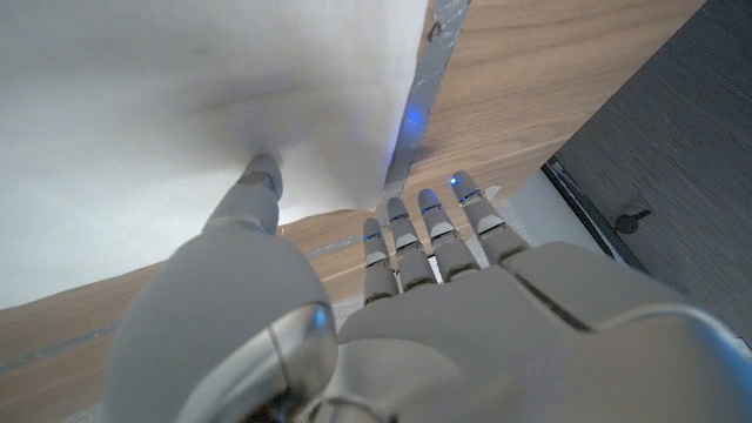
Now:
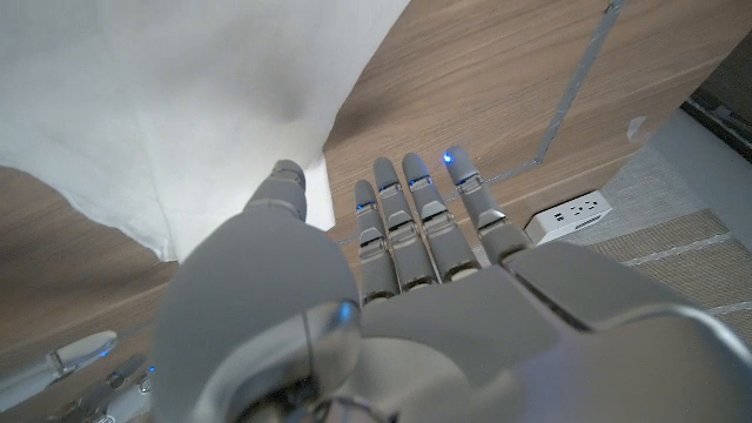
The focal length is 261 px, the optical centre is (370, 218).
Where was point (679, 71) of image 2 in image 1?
[530, 145]
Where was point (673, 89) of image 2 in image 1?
[524, 163]
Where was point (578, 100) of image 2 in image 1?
[420, 165]
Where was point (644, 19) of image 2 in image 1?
[491, 71]
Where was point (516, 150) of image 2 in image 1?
[349, 218]
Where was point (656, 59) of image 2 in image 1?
[507, 128]
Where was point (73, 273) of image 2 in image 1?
out of view
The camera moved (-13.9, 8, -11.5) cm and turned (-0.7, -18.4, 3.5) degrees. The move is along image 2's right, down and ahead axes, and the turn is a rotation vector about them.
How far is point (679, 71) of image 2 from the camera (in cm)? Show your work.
Same point in image 1: (530, 145)
Lens distortion: small, but non-square pixels can throw off triangulation
Estimated depth ≈ 31.7 cm
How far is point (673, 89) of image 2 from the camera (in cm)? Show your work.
Same point in image 1: (524, 163)
Lens distortion: small, but non-square pixels can throw off triangulation
Estimated depth ≈ 34.5 cm
